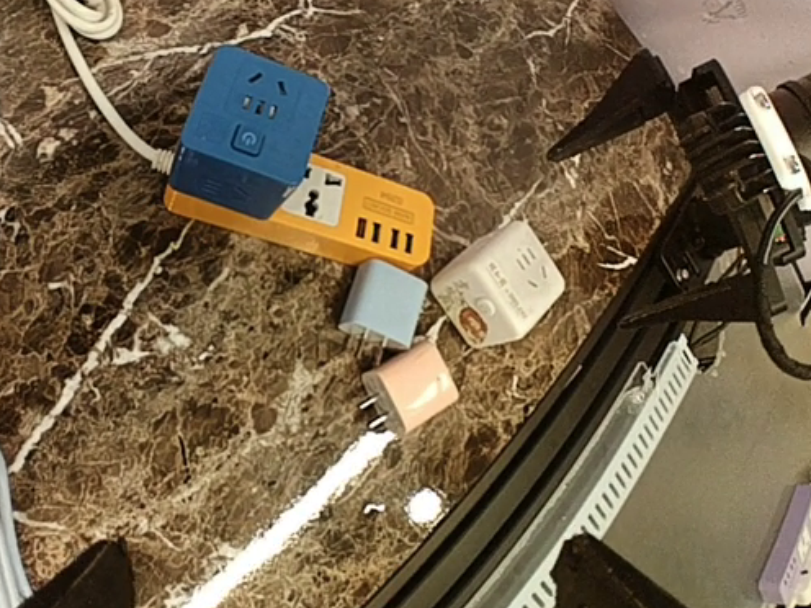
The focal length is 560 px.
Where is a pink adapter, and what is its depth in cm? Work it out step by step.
Pixel: (409, 386)
Edge pixels: (375, 409), (446, 369)
Apparent size = √((446 − 375)² + (409 − 369)²) = 81 px
Actual size ≈ 4.8 cm
Depth = focal length × actual size ÷ apparent size = 560 × 4.8 ÷ 81 = 33.2 cm
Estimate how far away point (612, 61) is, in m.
0.529
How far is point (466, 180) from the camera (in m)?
0.402
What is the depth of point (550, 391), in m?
0.390
